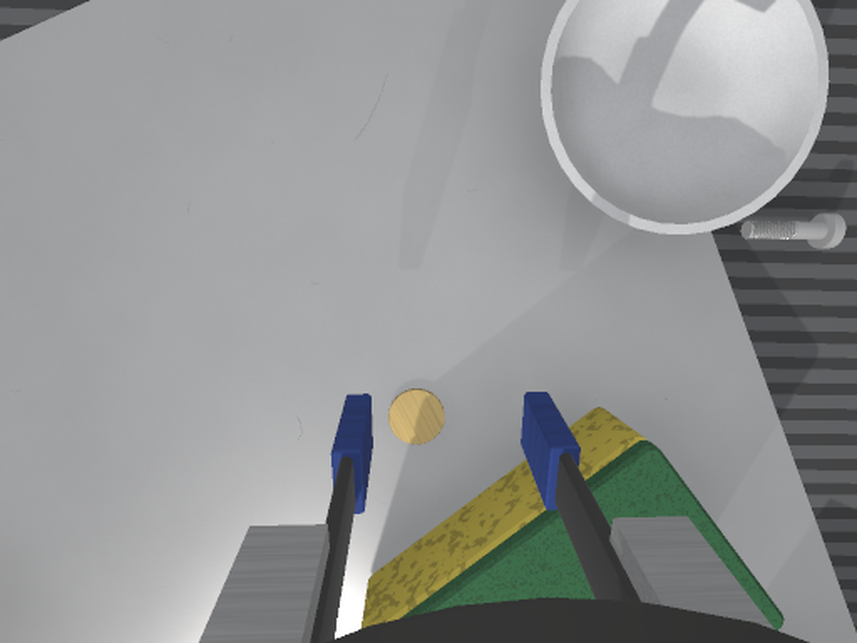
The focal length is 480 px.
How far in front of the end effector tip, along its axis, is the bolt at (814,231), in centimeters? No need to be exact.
3 centimeters.
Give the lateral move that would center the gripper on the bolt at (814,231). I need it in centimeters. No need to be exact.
12 centimeters right.
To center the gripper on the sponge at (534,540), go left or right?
Right.
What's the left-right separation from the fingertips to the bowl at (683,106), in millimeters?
78 millimeters right.
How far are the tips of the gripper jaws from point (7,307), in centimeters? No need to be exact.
15 centimeters.
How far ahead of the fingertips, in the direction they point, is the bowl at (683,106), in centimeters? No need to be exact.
4 centimeters.
